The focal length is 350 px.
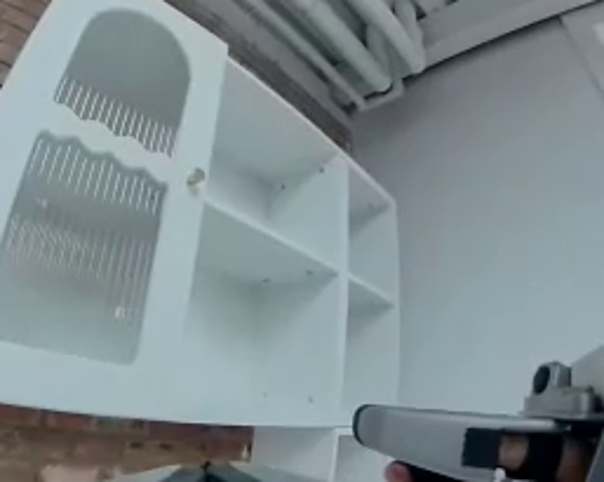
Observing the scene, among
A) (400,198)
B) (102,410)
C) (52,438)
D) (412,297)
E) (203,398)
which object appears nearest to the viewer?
(102,410)

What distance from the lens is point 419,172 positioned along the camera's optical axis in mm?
1475

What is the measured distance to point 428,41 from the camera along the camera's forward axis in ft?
4.82

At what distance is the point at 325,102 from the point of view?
1630 mm

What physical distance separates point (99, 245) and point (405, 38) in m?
1.28

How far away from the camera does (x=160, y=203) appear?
43.3 centimetres

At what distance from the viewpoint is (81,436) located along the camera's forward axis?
51.9cm

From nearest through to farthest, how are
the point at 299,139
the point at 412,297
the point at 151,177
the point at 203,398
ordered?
the point at 151,177
the point at 203,398
the point at 299,139
the point at 412,297

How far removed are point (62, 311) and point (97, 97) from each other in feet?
0.91

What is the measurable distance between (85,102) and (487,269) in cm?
124.1

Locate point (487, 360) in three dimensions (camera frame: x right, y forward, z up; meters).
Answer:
(0.605, 1.098, -0.361)

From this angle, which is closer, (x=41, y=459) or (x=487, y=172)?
(x=41, y=459)

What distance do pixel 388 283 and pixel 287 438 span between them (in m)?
0.50

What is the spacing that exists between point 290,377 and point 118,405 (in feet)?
1.57

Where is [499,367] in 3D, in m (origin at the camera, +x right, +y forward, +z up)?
(0.635, 1.070, -0.375)

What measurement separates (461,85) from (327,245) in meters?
1.13

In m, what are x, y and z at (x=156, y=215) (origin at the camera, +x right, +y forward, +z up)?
(-0.182, 0.425, 0.036)

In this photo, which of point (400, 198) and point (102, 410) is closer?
point (102, 410)

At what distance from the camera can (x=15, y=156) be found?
0.952 ft

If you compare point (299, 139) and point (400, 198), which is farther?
point (400, 198)

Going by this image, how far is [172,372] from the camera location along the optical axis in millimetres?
386

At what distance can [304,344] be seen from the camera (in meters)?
0.76

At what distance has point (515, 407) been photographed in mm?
998
